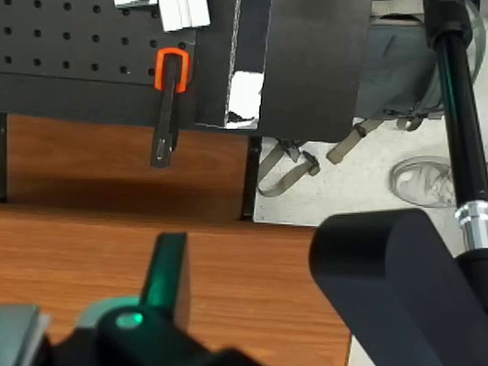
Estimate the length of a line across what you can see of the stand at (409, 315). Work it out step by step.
True size ≈ 4.2 cm
Endpoints: (362, 346), (464, 279)
Size in the image = √((464 - 362)² + (346 - 279)²) = 122 px
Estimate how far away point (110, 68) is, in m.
0.583
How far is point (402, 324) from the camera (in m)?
0.204
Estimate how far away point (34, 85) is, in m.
0.585
